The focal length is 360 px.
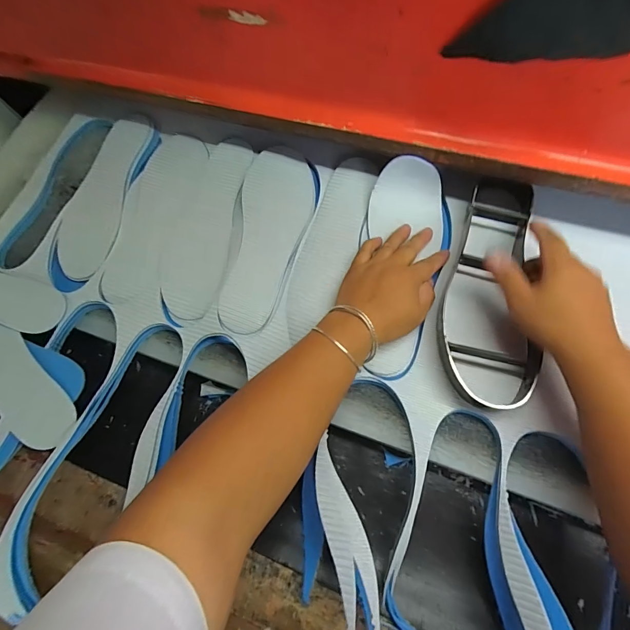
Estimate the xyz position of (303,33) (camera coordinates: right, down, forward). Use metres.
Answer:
(-0.011, -0.275, 0.347)

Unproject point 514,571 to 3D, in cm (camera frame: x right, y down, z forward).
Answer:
(16.1, 20.7, 28.6)

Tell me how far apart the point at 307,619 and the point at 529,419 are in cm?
28.2

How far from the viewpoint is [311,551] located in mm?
348

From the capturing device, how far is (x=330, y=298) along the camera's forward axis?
419 mm

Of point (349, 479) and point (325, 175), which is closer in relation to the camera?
point (349, 479)

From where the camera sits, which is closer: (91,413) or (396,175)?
(91,413)

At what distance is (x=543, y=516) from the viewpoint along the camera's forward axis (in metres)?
0.354

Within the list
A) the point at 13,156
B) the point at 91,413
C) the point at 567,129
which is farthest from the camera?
the point at 13,156

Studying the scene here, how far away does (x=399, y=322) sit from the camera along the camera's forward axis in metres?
0.355

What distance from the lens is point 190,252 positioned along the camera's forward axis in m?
0.466

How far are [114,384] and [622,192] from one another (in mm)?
567

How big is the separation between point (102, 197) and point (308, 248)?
0.282m

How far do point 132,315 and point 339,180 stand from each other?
0.308 meters

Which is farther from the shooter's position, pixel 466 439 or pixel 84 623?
pixel 466 439

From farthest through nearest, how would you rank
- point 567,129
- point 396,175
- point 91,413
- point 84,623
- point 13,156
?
point 13,156
point 396,175
point 91,413
point 567,129
point 84,623

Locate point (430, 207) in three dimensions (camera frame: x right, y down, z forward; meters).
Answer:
(0.141, -0.131, 0.432)

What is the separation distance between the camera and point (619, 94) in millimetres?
301

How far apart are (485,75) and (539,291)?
20.3 cm

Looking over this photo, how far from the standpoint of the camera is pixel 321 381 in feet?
0.999

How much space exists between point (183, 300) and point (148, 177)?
7.45 inches

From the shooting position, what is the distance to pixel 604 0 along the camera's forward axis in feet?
0.783

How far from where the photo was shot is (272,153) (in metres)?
0.483
